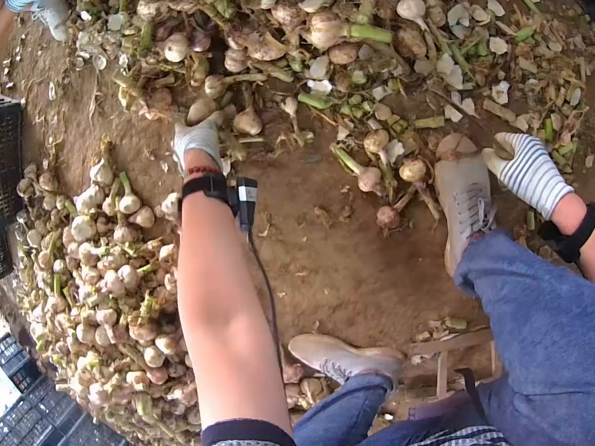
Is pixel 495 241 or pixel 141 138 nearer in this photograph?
pixel 495 241

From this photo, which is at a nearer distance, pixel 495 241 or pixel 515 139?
pixel 515 139

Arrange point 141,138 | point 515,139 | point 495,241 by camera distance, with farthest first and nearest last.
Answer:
point 141,138
point 495,241
point 515,139

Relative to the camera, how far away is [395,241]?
50.1 centimetres

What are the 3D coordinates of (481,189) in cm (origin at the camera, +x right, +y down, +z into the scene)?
(28.2, -4.5, 39.1)

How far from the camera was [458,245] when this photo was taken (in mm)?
412

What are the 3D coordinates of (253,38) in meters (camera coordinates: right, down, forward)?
(-0.063, -0.269, 0.371)

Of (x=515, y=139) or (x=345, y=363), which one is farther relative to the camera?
(x=345, y=363)

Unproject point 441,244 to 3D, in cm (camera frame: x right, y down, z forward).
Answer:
(25.4, 4.2, 48.2)

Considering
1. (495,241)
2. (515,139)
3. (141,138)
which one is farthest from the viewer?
(141,138)

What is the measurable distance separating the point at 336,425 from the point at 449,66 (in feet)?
1.923

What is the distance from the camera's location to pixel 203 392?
0.227 m

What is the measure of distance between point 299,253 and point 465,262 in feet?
0.968

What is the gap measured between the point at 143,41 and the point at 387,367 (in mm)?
729

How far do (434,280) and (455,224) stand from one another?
15.1 centimetres

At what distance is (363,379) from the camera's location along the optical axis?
1.672 feet

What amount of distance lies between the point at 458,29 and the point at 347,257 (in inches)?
17.39

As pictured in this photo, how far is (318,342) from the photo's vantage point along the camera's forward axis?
590 mm

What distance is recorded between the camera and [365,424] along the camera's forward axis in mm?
428

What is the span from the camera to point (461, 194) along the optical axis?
0.401 meters

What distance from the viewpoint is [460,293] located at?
0.518m

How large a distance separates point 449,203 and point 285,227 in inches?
11.24

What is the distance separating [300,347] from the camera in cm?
59.7
